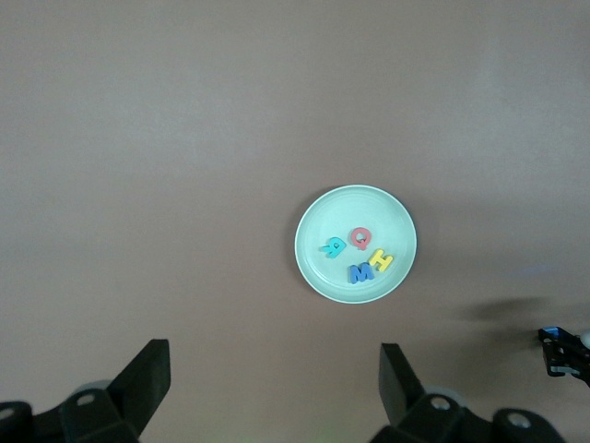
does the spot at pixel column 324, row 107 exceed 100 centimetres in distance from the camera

nope

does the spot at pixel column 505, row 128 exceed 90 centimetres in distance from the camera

nope

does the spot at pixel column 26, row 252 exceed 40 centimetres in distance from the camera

yep

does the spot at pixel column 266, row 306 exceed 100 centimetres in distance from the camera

nope

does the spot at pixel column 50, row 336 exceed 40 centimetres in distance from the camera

yep

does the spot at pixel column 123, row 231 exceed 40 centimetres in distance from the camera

yep

